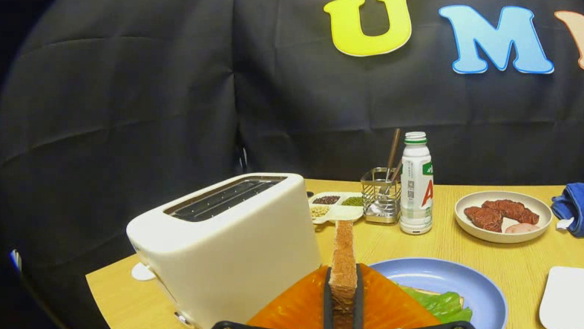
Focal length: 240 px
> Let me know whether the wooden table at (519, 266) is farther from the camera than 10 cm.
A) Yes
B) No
A
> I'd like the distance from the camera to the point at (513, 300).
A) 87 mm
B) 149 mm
B
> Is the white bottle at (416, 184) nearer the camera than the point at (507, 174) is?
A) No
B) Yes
B
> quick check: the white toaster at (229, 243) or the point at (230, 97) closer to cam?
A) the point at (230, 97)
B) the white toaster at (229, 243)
B
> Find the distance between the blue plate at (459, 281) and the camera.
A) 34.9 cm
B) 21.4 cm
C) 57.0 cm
B
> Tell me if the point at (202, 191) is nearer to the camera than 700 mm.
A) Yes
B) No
A
